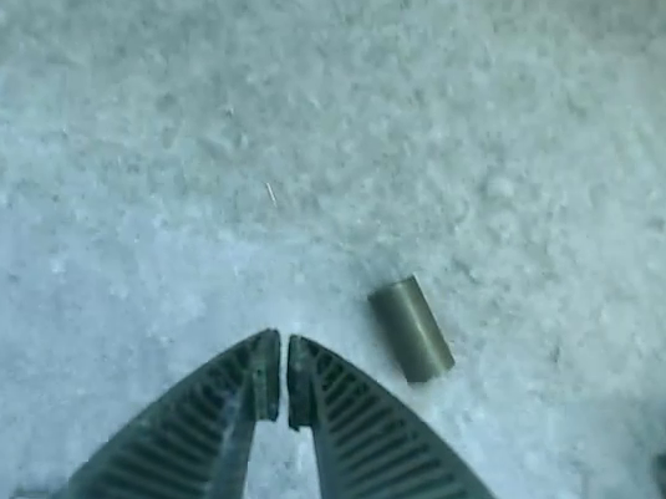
(1) What is the depth value of the point at (401,355) in cm?
Solution: About 19.1cm from the camera.
(2) Find the distance between the point at (4,1) and the camera. (Unit: cm)
Solution: It's roughly 20.6cm from the lens.
(3) The point at (291,95) — depth in cm?
Solution: The point at (291,95) sits about 20.8cm away.
